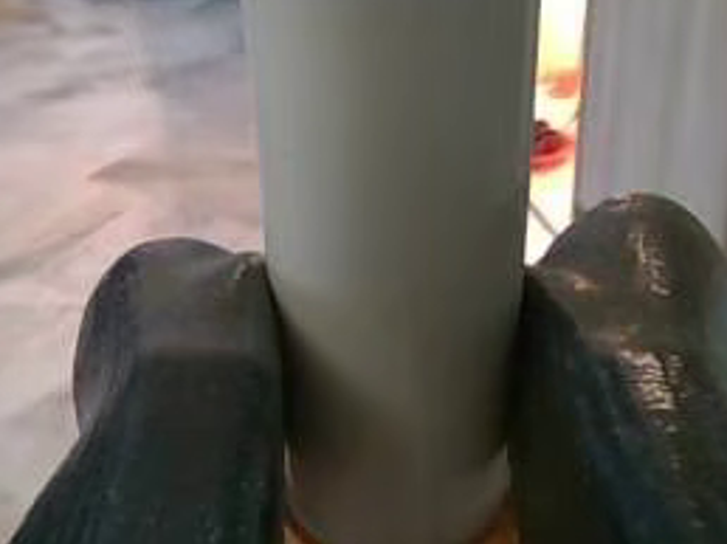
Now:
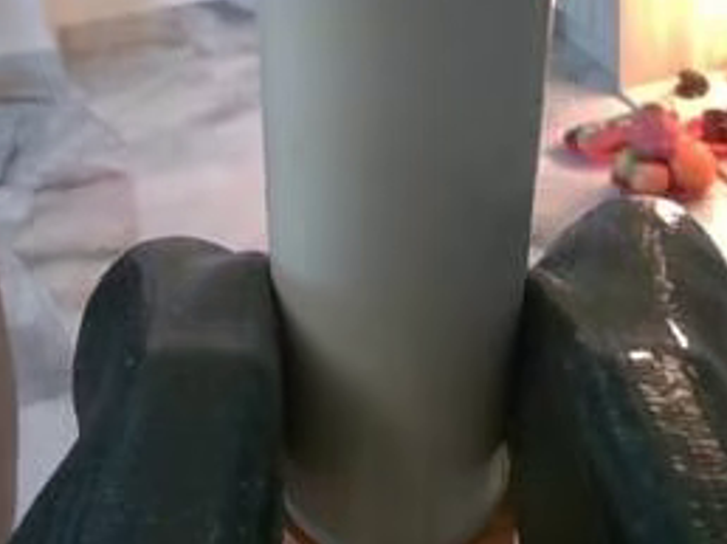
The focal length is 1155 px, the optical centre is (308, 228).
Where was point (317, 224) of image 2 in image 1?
moved
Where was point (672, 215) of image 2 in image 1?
on the gripper
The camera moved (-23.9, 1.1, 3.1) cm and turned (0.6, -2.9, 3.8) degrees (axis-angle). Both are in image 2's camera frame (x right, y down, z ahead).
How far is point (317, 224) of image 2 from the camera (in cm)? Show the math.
Match in image 1: it moved, so can't triangulate
Estimated depth ≈ 8.4 cm
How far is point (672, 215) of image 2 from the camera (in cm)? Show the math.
Match in image 1: it moves with the camera, so can't triangulate
Estimated depth ≈ 10.1 cm
